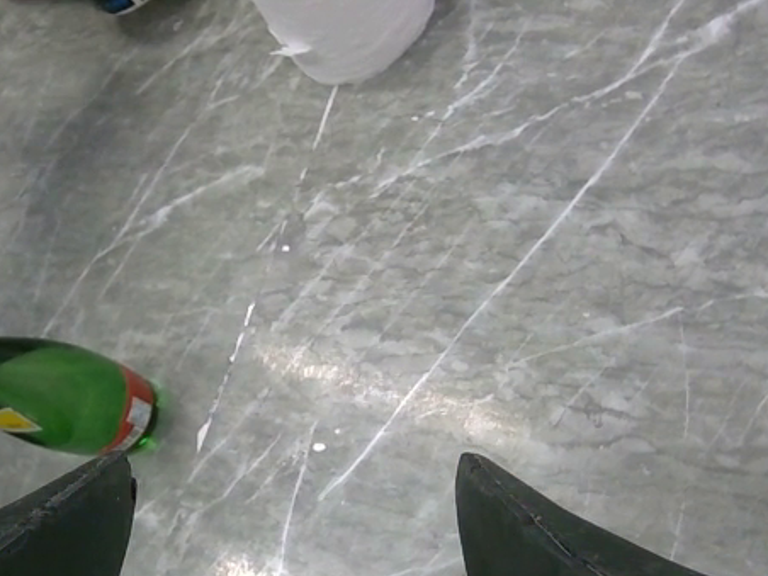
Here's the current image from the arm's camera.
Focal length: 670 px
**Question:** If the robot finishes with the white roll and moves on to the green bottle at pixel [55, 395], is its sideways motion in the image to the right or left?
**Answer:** left

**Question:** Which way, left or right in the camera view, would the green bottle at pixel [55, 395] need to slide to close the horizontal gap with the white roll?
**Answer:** right

